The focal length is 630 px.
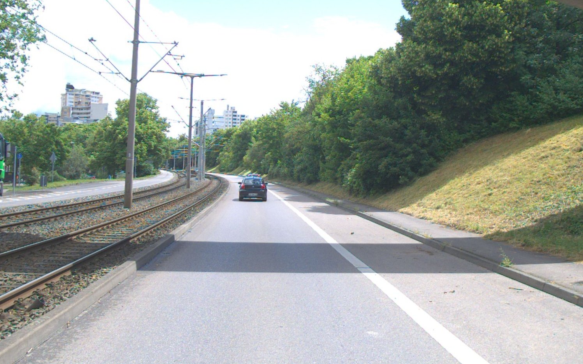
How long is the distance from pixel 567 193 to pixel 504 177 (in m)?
4.19

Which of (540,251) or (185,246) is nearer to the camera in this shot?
(540,251)

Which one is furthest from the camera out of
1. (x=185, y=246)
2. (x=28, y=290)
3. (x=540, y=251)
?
(x=185, y=246)

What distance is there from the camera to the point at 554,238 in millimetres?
14257

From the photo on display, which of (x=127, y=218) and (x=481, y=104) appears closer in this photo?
(x=127, y=218)

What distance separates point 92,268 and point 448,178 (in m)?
19.6

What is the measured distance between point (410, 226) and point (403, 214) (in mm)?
5608

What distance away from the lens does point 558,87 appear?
29673 millimetres

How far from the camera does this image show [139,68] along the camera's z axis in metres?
28.0

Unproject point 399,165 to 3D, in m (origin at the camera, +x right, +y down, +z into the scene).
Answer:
(5.32, -0.77, 31.13)

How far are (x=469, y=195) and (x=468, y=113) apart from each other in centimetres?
974

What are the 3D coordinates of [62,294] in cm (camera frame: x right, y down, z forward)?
(-313, 147, 856)

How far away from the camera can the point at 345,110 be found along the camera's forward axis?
42.1m

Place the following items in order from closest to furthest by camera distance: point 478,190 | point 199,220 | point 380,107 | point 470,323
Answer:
point 470,323
point 199,220
point 478,190
point 380,107

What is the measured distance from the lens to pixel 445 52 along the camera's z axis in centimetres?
3086

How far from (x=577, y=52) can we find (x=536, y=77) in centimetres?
296

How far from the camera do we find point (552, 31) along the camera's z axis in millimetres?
30538

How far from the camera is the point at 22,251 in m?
12.1

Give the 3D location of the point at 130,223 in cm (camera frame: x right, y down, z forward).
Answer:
(-559, 136, 2182)

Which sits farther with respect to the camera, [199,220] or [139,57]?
[139,57]

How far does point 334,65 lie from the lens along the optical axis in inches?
2771

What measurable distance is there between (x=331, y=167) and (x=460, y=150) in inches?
802

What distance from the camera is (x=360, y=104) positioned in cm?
3467
